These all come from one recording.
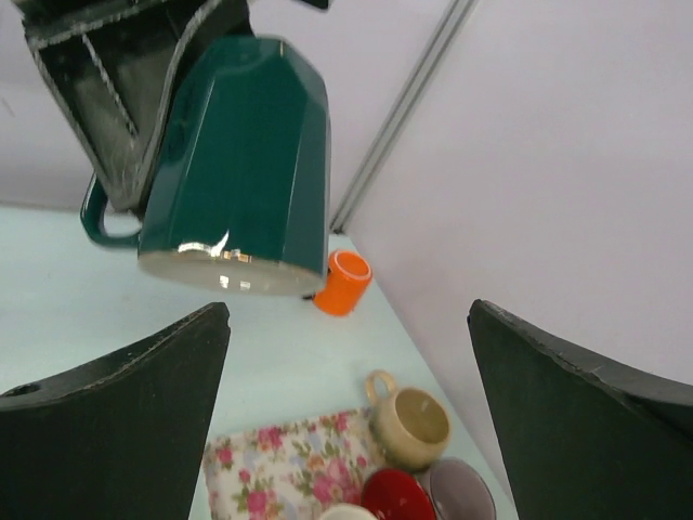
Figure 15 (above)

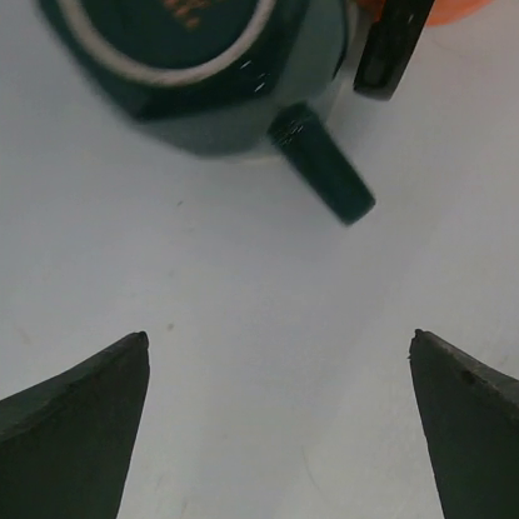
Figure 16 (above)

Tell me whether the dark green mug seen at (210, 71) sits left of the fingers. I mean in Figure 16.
yes
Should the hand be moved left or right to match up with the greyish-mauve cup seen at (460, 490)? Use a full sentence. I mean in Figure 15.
The greyish-mauve cup seen at (460, 490) lies to the gripper's right.
